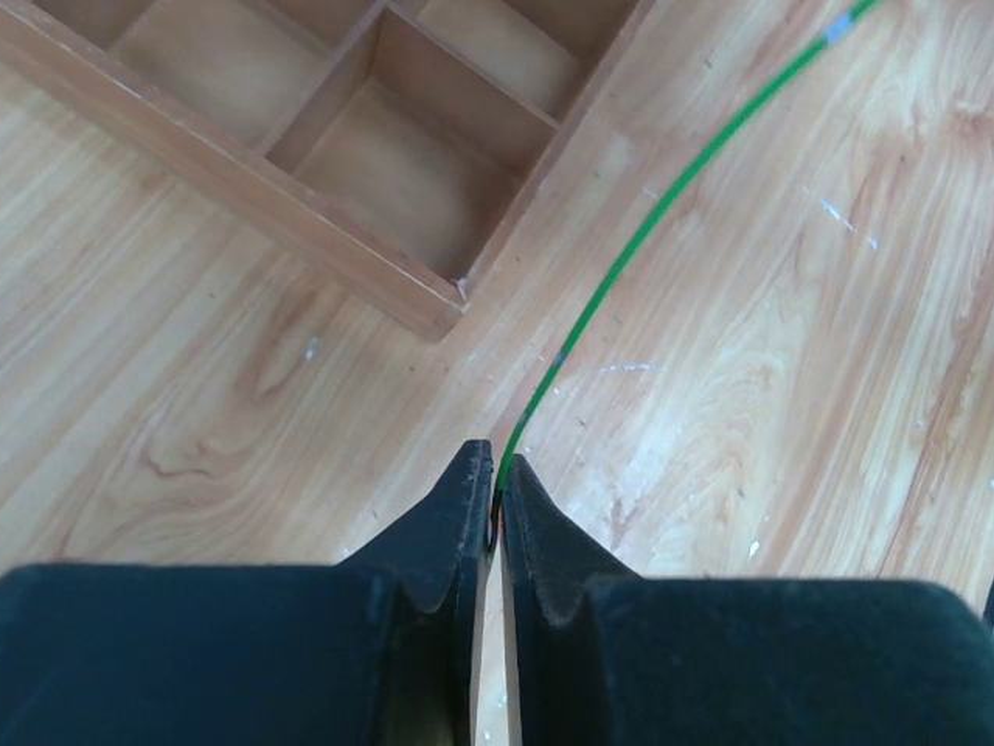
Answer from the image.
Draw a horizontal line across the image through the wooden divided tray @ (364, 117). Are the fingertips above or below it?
below
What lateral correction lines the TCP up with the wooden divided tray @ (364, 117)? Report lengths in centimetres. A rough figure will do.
6 cm left
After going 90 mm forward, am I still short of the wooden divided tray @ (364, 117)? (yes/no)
yes
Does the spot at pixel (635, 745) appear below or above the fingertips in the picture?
below
